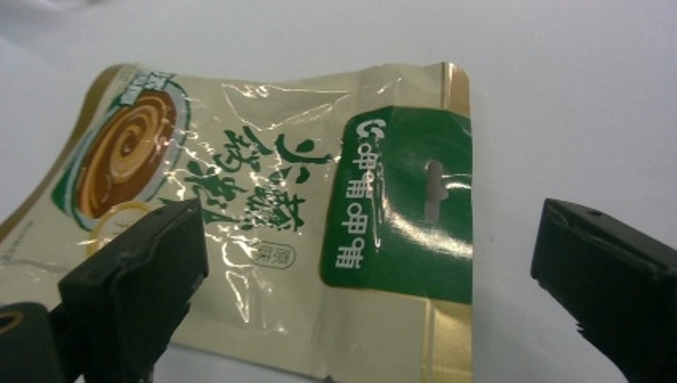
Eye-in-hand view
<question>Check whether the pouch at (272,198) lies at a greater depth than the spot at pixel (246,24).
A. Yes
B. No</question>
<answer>B</answer>
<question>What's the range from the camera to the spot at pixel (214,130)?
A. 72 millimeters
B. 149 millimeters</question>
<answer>B</answer>
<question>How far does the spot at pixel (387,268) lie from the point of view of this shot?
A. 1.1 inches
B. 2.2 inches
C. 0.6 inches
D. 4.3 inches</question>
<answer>D</answer>
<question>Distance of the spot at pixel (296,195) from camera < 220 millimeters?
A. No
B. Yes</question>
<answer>B</answer>
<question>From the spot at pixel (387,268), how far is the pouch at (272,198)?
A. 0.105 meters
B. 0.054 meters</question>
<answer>B</answer>
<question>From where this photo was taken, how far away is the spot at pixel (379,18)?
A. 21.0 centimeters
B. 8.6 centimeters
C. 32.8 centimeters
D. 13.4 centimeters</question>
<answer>A</answer>
